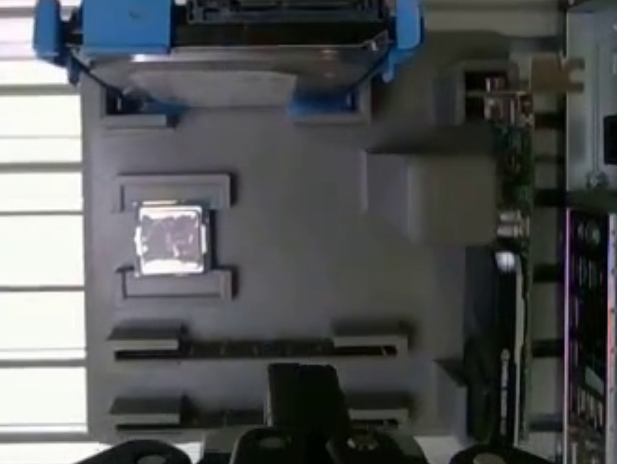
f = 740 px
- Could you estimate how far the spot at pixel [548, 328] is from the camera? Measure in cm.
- The camera is 39.9 cm from the spot at pixel [548, 328].
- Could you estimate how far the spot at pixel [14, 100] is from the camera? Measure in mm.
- I'd estimate 359 mm.
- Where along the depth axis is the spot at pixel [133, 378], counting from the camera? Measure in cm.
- Approximately 37.1 cm.
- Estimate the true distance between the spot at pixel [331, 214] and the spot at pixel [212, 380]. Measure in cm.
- Around 10.2 cm.
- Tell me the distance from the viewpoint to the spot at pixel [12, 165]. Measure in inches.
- It's about 14.3 in away.
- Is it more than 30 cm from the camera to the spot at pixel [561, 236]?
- Yes
